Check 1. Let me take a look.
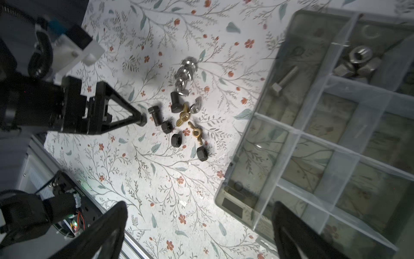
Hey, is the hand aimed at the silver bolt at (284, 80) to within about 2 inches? No.
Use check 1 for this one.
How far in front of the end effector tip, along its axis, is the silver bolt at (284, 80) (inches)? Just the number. 7.1
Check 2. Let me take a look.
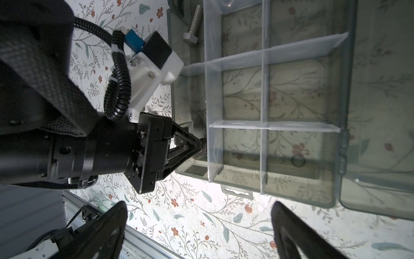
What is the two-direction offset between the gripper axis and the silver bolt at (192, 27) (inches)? 0.3 left and 4.5 up
